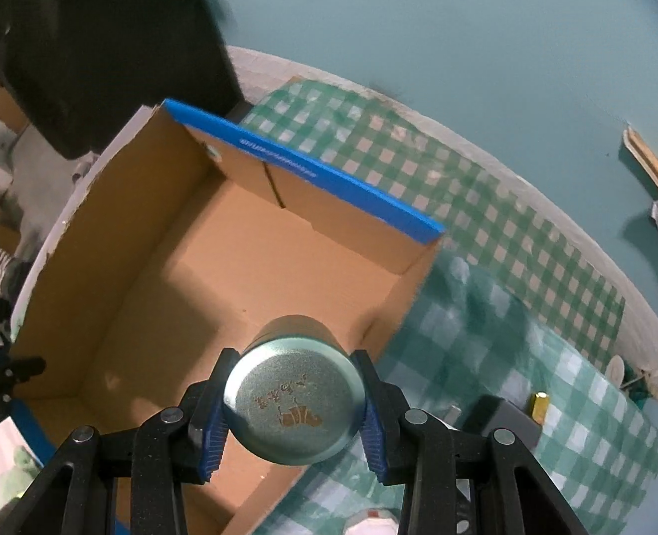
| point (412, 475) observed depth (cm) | 6.2 |
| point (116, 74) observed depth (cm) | 50.2 |
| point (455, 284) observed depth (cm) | 26.4 |
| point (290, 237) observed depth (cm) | 28.1 |
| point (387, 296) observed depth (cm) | 26.5 |
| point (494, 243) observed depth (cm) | 62.8 |
